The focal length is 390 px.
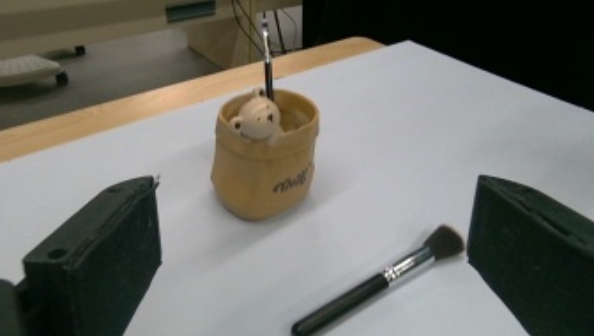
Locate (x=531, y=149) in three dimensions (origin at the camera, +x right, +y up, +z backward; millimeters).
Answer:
(248, 20, -421)

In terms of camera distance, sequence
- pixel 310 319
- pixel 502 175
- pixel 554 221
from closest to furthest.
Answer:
pixel 554 221
pixel 310 319
pixel 502 175

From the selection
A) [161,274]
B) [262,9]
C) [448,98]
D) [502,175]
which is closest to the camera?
[161,274]

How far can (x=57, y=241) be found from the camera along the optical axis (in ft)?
0.210

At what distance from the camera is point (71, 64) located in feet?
6.071

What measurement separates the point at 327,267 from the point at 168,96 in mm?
331

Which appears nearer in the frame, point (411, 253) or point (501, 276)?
point (501, 276)

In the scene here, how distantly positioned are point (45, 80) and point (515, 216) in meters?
2.060

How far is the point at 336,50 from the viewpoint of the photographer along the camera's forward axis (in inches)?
25.74

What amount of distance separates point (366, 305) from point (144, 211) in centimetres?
20.3

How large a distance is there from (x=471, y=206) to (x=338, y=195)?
0.115 m

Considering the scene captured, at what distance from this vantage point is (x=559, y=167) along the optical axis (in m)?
0.398

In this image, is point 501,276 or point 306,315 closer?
point 501,276

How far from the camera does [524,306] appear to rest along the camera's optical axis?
0.268 ft

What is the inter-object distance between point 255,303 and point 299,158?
0.351 feet

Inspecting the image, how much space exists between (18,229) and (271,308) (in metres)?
0.201

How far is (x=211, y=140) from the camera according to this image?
1.264ft

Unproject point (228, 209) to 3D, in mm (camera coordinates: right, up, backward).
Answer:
(-56, -34, -311)

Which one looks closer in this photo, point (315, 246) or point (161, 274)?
point (161, 274)

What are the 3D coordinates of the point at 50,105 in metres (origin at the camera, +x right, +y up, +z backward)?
(-1.034, 0.264, -1.544)

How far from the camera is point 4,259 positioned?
253 millimetres

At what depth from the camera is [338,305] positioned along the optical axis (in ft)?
0.788

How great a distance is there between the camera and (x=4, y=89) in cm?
161.4
